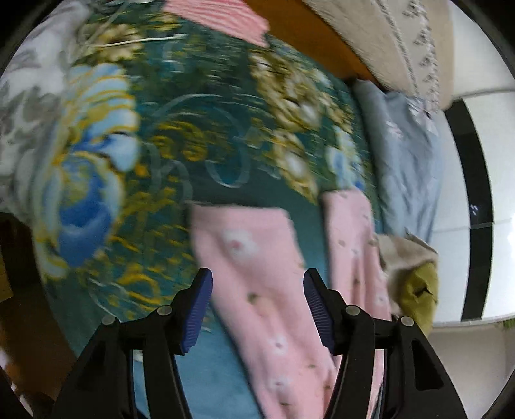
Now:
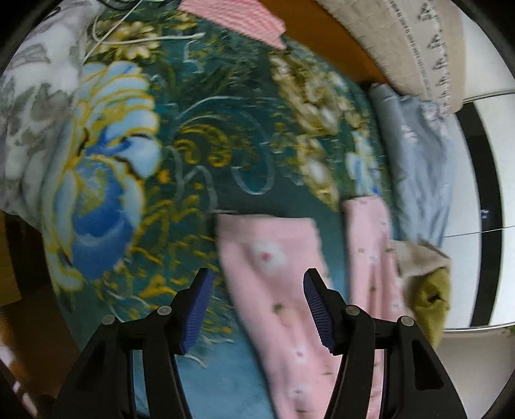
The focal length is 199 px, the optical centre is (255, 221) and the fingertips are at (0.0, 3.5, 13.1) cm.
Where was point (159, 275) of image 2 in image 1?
[136, 262]
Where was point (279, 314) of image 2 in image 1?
[254, 304]
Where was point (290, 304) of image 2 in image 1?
[264, 293]
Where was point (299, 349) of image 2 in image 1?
[277, 339]
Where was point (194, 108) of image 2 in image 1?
[173, 106]
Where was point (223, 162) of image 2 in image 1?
[198, 156]
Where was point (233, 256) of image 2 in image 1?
[206, 245]
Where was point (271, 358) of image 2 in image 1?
[248, 347]
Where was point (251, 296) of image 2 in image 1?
[223, 284]
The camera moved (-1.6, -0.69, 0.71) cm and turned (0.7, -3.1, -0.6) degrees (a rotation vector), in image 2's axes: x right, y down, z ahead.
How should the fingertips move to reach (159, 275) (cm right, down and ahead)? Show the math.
Match in image 1: (136, 262)
Lens distortion: large, but it mostly cancels out here
With the camera's turn undone = (136, 262) rotated by (-0.7, 3.1, 0.6) degrees = (149, 262)
Shift in y = 262 − 275 = -13 px
Pixels from centre = 262 − 221 = 41 px
Depth = (focal length × move down − pixels from centre × move ahead) / shift = (199 × (-0.69) − 41 × 0.71) / (-13) = (-137.31 − 29.11) / (-13) = -166.42 / (-13) = 12.8 cm
Right of the camera ≈ -7.0 cm
Down from the camera ≈ 3.9 cm
Offset = (right, down, depth) − fingertips = (-7.0, 3.9, 12.8) − (0.0, 3.5, 13.1) = (-7.0, 0.4, -0.3) cm
Between the fingers? no
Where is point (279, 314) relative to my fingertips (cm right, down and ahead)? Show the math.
Match in image 1: (254, 304)
Lens distortion: too large to triangulate
Depth by eye ≈ 18.7 cm
Right of the camera ≈ 2.4 cm
Down from the camera ≈ 9.5 cm
Offset = (right, down, depth) − fingertips = (2.4, 9.5, 18.7) − (0.0, 3.5, 13.1) = (2.4, 6.0, 5.6) cm
Between the fingers? no
